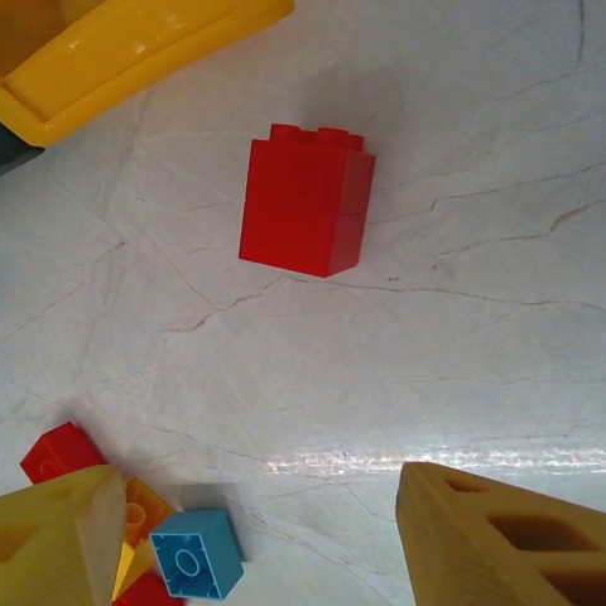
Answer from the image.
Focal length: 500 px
Q: Which way would a fan aimed from the blue brick near 195,543 at the red block near 65,451 push the air, left or right as seen by the camera?
A: left
Q: If the red lego near 309,183 is ranked as less distant from the camera than the blue brick near 195,543, is that ranking wrong or correct?
A: correct
Q: Gust hitting the blue brick near 195,543 on its outward-facing side: would it move right or left in the photo?
A: right
Q: In a left-to-right scan of the image, is the red block near 65,451 met after or before the midpoint?
A: before
Q: If the camera moved only as far as the red lego near 309,183 is away, would it still fall short of the blue brick near 195,543?
A: yes
Q: Suppose the image is a map with north at the top. Is the red lego near 309,183 north of the red block near 65,451?
A: yes
